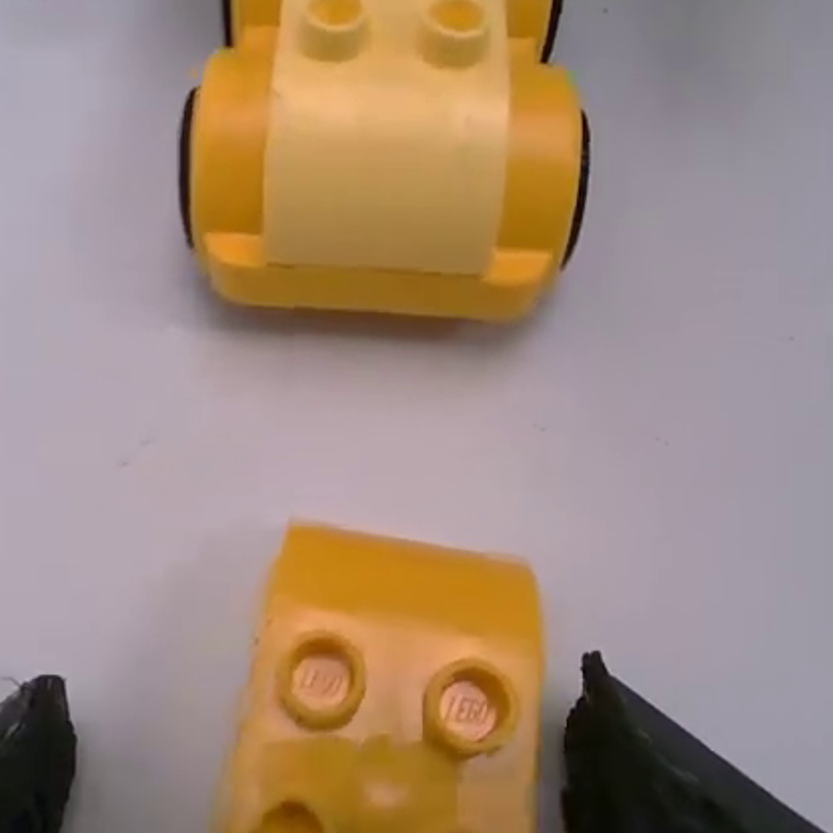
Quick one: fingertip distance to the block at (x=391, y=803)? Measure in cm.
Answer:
1.9 cm
